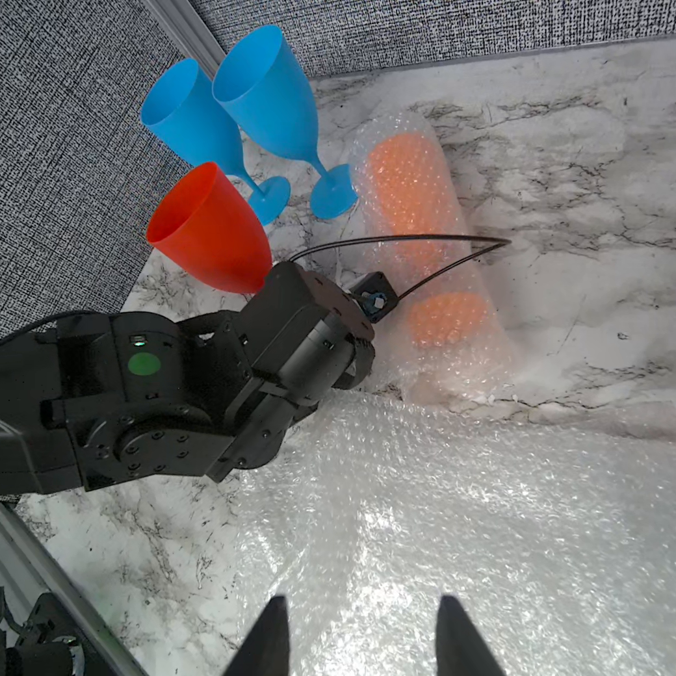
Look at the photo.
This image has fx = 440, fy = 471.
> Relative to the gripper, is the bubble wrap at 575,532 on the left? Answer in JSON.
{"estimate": false}
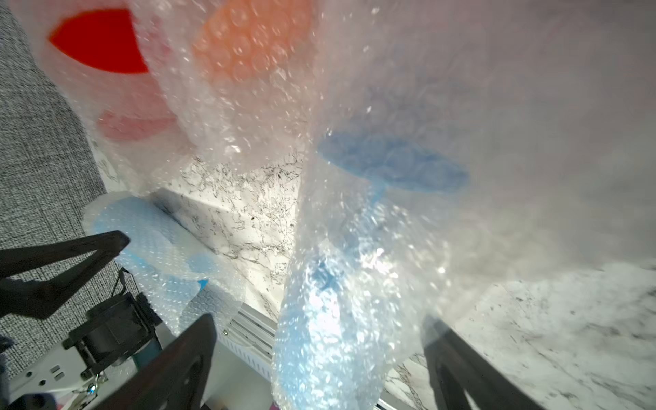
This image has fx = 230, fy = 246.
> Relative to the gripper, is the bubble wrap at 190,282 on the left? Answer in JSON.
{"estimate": true}
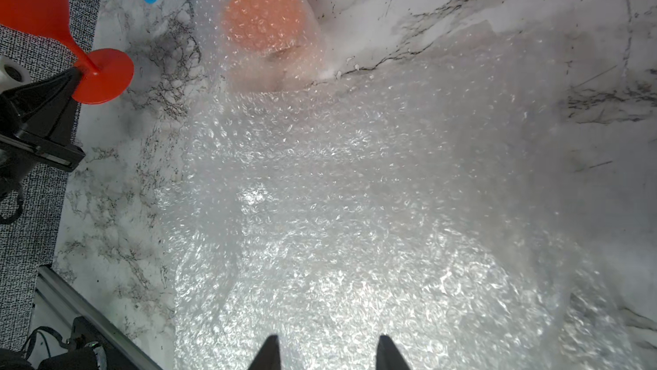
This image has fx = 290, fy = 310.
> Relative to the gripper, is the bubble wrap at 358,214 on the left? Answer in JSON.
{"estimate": false}
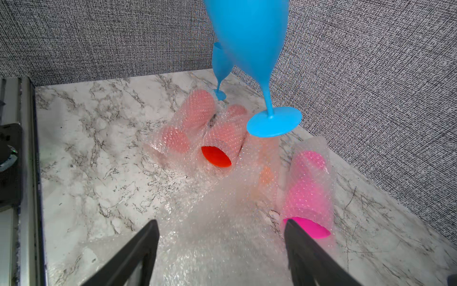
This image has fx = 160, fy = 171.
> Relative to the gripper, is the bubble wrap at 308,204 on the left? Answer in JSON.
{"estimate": false}
